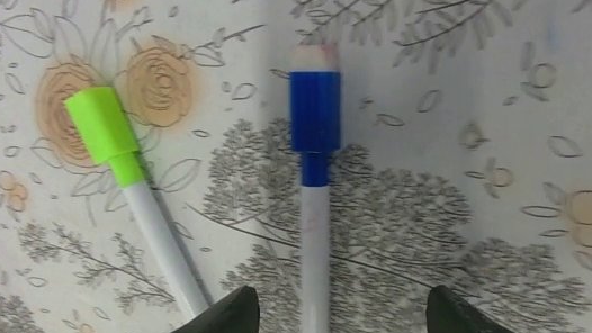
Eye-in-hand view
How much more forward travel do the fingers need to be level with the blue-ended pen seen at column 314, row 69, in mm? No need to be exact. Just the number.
50
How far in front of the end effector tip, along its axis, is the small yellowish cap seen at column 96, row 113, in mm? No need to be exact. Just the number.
55
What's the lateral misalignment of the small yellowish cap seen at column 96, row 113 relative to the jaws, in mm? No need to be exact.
left 83
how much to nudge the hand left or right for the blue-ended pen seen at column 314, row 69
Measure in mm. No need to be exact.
left 8
